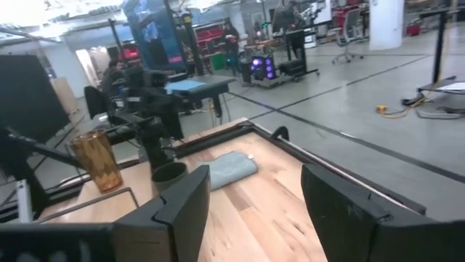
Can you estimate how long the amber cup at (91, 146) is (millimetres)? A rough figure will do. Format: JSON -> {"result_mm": 165}
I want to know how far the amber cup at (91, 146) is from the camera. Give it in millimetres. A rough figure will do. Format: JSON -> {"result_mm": 583}
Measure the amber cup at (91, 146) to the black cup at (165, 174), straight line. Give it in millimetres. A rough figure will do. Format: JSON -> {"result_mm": 227}
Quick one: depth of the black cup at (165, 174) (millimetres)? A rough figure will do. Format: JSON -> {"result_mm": 508}
